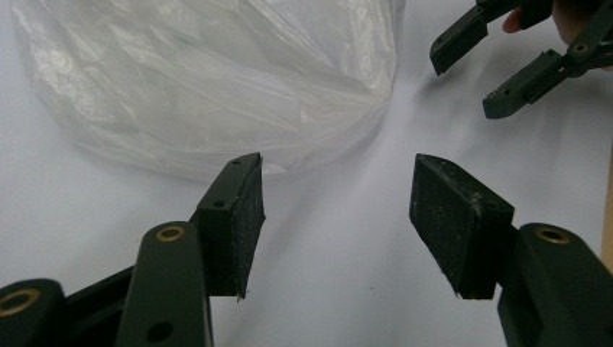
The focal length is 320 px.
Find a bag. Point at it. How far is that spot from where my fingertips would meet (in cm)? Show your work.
Where the fingertips would meet: pixel (334, 179), depth: about 11.2 cm
Bag: pixel (217, 80), depth: about 18.9 cm
Forward = object depth - fingertip depth = 18.9 - 11.2 = 7.7 cm
Right of the fingertips: about -6.3 cm
Down from the fingertips: about -5.8 cm
Total distance = sqrt(forward^2 + right^2 + down^2) = sqrt(7.7^2 + (-6.3)^2 + (-5.8)^2) = 11.5 cm
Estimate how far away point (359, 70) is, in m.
0.219
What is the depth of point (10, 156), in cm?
14.5
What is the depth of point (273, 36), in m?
0.215
